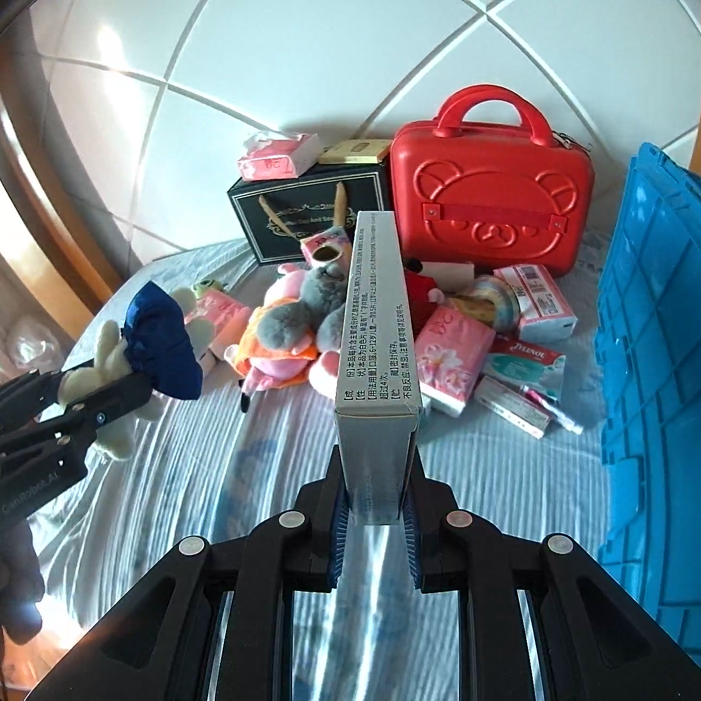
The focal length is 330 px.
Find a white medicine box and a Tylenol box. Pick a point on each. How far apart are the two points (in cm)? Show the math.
White medicine box: at (374, 324), depth ≈ 8.1 cm
Tylenol box: at (528, 362), depth ≈ 39.8 cm
Offset in the image plane ≈ 19.7 cm
Depth offset = 39.8 - 8.1 = 31.7 cm
Total distance = sqrt(offset in the image plane^2 + depth offset^2) = sqrt(19.7^2 + 31.7^2) = 37.3 cm
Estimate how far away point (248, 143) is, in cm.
43.4
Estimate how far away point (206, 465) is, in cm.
40.1
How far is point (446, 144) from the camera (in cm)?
35.1
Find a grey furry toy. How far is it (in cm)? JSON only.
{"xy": [301, 318], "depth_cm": 38.9}
